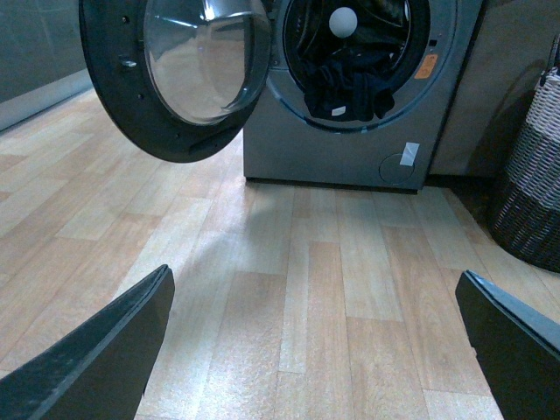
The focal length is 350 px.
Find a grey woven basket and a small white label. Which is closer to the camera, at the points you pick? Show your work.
Grey woven basket: pixel (537, 200), depth: about 91.0 cm
Small white label: pixel (411, 149), depth: about 111.5 cm
Comparison: 91.0 < 111.5
Closer: grey woven basket
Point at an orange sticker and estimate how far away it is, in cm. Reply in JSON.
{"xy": [430, 60], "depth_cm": 96.7}
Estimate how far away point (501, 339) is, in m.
0.084
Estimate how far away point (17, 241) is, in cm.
90.7
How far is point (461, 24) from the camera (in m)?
0.920
